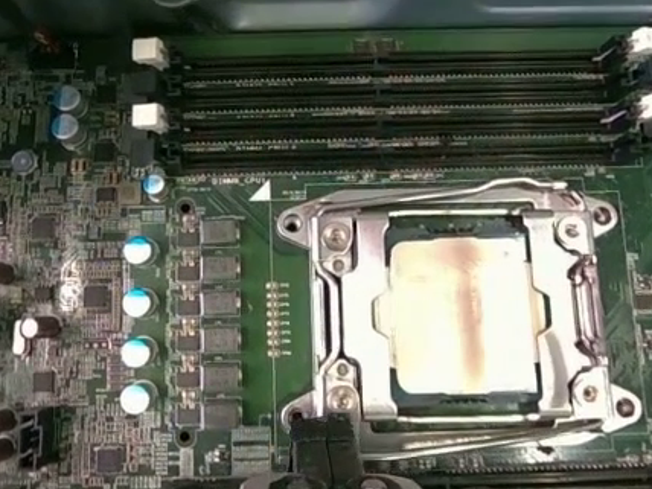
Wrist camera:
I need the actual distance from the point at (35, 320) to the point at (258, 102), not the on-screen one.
89 millimeters
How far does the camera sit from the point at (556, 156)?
188 millimeters
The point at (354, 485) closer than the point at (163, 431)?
Yes
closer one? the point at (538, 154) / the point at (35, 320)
The point at (35, 320)
